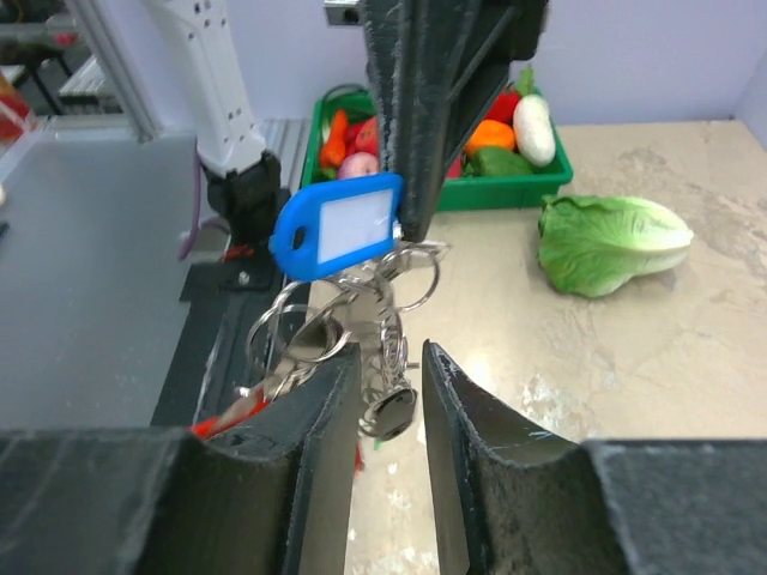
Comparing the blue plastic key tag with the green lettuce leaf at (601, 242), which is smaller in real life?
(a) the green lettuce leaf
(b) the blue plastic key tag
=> b
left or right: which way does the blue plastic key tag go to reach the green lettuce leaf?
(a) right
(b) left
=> a
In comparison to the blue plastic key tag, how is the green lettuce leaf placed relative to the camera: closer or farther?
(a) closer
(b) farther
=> b
